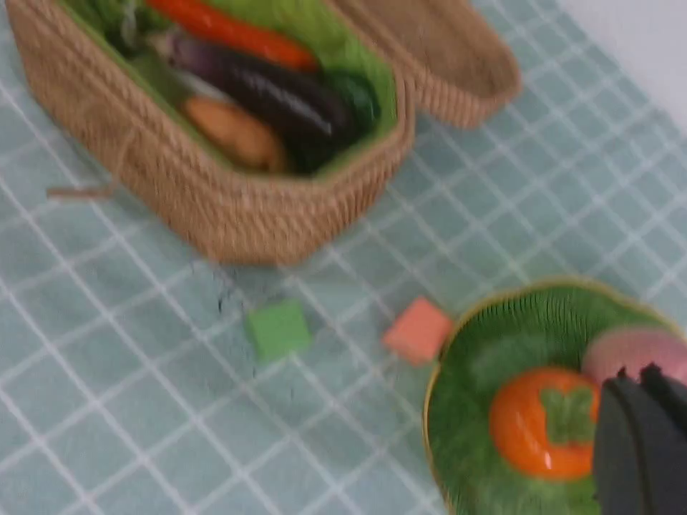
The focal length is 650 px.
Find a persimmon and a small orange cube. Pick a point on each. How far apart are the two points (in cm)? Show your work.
Persimmon: at (545, 403), depth ≈ 43.5 cm
Small orange cube: at (415, 337), depth ≈ 45.6 cm
Offset in the image plane ≈ 9.6 cm
Depth offset = 45.6 − 43.5 = 2.1 cm
Total distance = √(offset in the image plane² + depth offset²) = √(9.6² + 2.1²) = 9.8 cm
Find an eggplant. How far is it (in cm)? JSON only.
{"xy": [284, 97], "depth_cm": 41.9}
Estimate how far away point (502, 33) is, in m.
0.628
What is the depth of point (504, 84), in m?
0.535
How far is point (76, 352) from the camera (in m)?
0.422
